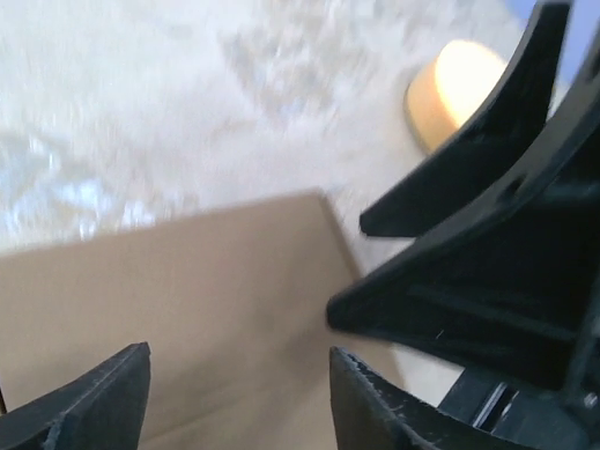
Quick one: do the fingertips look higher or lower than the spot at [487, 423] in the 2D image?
higher
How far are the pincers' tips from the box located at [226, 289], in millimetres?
about 64 mm
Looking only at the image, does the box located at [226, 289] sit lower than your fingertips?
no
